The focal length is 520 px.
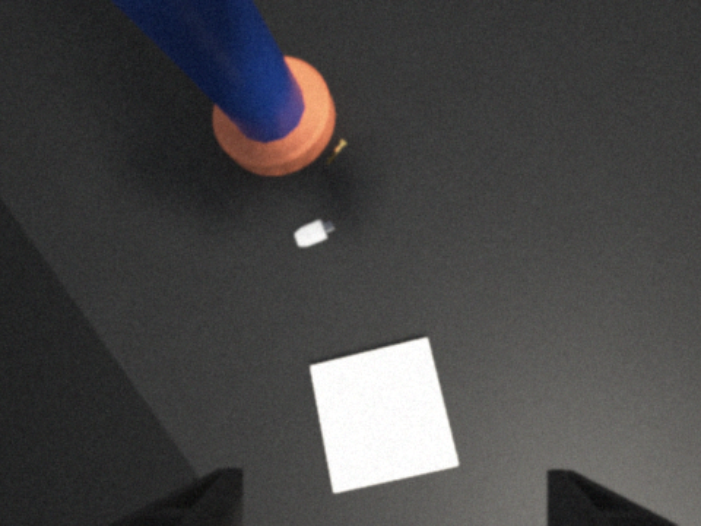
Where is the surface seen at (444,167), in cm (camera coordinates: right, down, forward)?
(6.8, -6.9, 36.7)

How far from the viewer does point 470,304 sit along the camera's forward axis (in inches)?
13.45

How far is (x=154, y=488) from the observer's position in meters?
1.183

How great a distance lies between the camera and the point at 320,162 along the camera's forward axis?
0.388 meters

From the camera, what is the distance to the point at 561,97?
0.360m

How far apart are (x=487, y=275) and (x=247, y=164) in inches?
7.45

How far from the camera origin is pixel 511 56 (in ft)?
1.229

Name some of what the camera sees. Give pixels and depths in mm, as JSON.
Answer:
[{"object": "tile", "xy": [383, 415], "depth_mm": 332}, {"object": "plug", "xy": [313, 233], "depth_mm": 370}]

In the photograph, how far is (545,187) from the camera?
0.348 meters

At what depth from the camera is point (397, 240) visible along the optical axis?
0.362 meters

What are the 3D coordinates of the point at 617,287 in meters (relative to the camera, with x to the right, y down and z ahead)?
(0.174, 0.015, 0.324)

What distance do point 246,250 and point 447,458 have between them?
0.201 meters

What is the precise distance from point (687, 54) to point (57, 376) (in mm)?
1398

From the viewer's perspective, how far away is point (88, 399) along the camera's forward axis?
1265 millimetres

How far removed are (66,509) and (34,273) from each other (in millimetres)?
575
